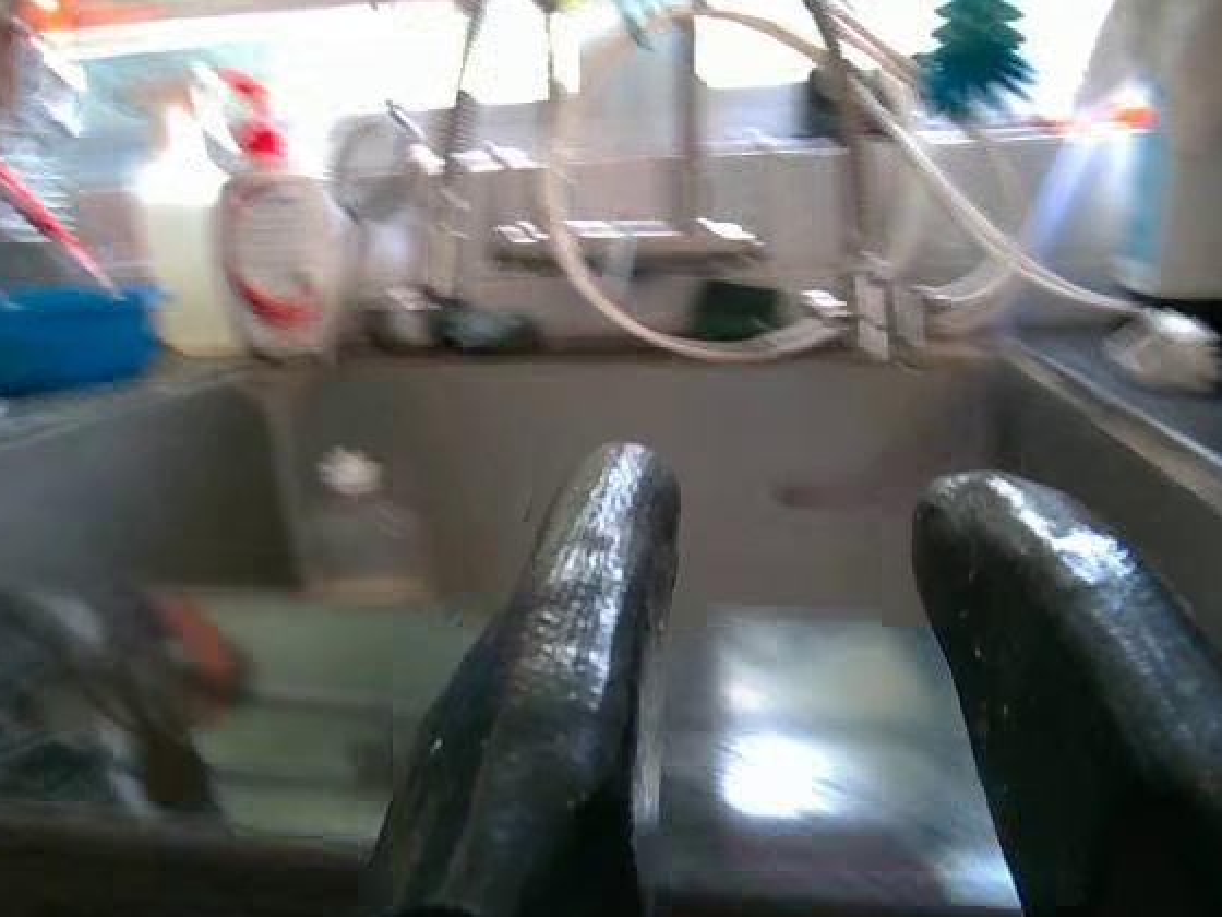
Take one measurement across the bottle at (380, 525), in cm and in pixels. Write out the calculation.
Physical span ≈ 7.0 cm
Edges: (313, 525), (422, 525)
Span in pixels = 422 - 313 = 109 px
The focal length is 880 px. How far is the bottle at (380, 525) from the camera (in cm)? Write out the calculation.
Distance = focal length · physical span / span in pixels = 880 · 7.0 / 109 = 56.5 cm
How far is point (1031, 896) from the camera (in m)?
0.070
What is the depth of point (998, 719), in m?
0.076
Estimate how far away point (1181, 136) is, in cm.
44.0
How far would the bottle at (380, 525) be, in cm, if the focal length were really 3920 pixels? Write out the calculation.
Distance = focal length · physical span / span in pixels = 3920 · 7.0 / 109 = 251.7 cm
